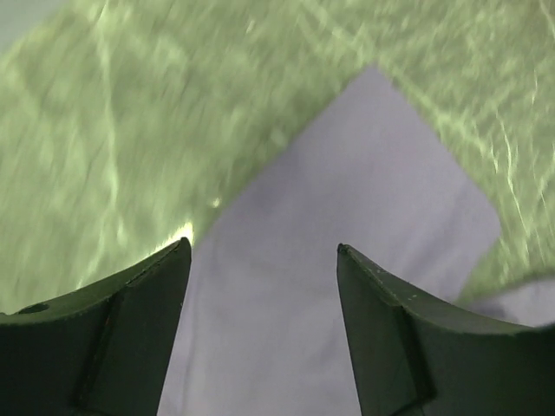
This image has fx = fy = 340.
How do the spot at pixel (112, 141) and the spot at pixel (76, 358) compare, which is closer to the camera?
Of the two, the spot at pixel (112, 141) and the spot at pixel (76, 358), the one nearest the camera is the spot at pixel (76, 358).
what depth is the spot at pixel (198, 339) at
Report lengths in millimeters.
Seen from the camera, the spot at pixel (198, 339) lies at a depth of 267 millimetres.
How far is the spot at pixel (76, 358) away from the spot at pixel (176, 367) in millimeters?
The actual distance between the spot at pixel (76, 358) and the spot at pixel (176, 367) is close to 224 millimetres.
